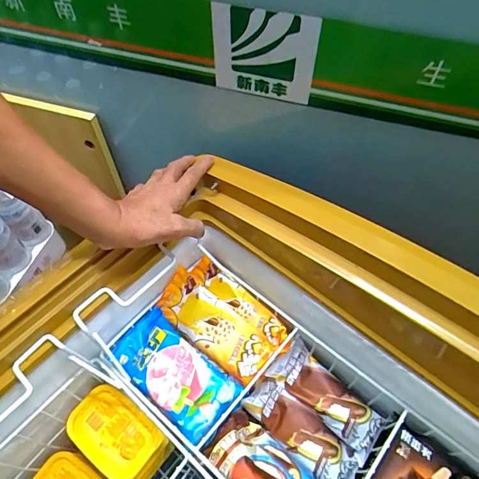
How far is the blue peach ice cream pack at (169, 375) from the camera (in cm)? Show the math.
Edge pixels: (126, 331), (219, 418)
Actual size ≈ 17.5 cm
Size in pixels = √((219 - 126)² + (418 - 331)²) = 127 px
Focal length ≈ 380 px
Distance from the camera = focal length × actual size / size in pixels = 380 × 17.5 / 127 = 52.4 cm
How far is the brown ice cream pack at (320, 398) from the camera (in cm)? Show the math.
Edge pixels: (280, 354), (374, 444)
Actual size ≈ 18.9 cm
Size in pixels = √((374 - 280)² + (444 - 354)²) = 130 px
Distance from the camera = focal length × actual size / size in pixels = 380 × 18.9 / 130 = 55.2 cm
